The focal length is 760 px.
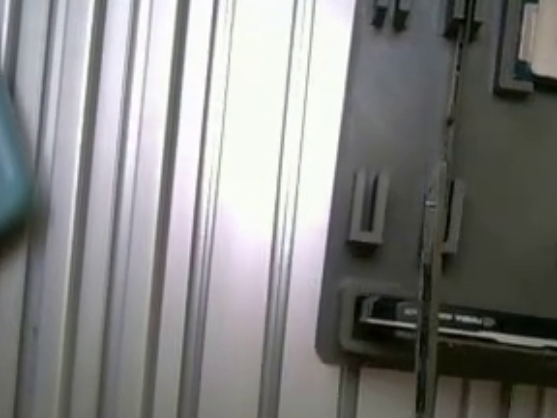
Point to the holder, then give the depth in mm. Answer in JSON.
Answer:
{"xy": [393, 107], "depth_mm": 380}

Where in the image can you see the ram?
(426, 358)

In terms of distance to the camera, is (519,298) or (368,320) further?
(519,298)

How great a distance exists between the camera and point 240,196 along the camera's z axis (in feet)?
1.260

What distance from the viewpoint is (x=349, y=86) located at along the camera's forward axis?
1.259ft

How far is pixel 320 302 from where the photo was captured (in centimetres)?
37.6

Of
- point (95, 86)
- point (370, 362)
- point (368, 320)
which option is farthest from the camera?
point (95, 86)

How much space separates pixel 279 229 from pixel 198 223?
0.131 ft

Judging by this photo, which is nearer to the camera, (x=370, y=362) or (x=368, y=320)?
(x=368, y=320)

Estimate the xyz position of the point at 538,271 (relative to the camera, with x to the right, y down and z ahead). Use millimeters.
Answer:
(130, 31, 369)

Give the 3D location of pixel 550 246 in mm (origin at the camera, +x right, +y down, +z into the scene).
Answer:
(136, 19, 371)

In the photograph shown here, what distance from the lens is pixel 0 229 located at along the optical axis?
35.0cm

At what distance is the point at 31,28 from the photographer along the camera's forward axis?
393mm

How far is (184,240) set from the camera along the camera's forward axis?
0.381 m

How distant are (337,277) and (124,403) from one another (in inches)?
4.75

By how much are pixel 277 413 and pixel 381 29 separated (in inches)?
7.72

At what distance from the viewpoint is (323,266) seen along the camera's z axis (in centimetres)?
37.6

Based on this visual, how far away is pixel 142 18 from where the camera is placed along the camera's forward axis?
396 millimetres

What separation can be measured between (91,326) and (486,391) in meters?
0.199
